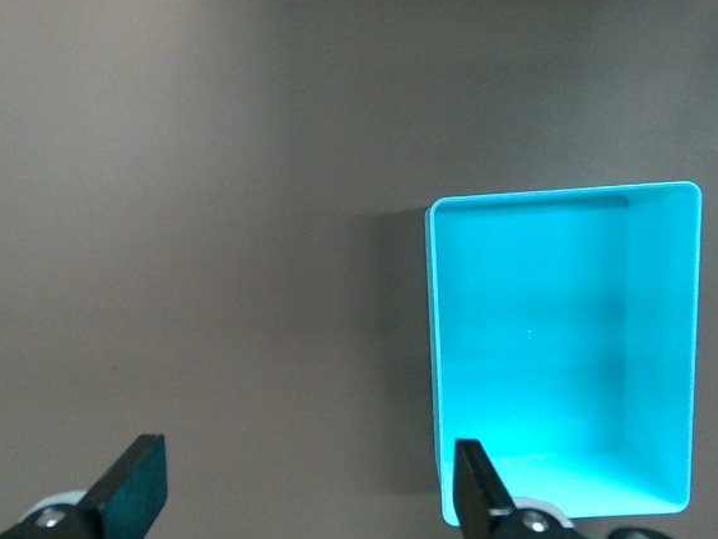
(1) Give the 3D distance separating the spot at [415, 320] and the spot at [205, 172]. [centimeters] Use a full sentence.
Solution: A string stretched from the spot at [415, 320] to the spot at [205, 172] would measure 28.2 centimeters.
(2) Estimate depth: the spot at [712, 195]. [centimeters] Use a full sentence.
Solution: The camera is separated from the spot at [712, 195] by 54.0 centimeters.
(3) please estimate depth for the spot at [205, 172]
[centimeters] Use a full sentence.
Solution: The spot at [205, 172] appears at a camera distance of 52.9 centimeters.
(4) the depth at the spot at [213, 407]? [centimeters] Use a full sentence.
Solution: The camera is separated from the spot at [213, 407] by 56.9 centimeters.
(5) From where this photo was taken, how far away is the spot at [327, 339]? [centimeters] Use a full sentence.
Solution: From the viewpoint of this photo, the spot at [327, 339] is 55.9 centimeters away.
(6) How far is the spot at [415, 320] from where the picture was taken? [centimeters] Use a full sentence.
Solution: The spot at [415, 320] has a depth from the camera of 55.7 centimeters.
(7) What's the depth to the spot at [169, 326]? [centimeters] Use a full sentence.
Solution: The spot at [169, 326] lies at roughly 55.4 centimeters from the camera.
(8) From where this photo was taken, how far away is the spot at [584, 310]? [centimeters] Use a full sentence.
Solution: From where the picture was taken, the spot at [584, 310] is about 55.9 centimeters away.
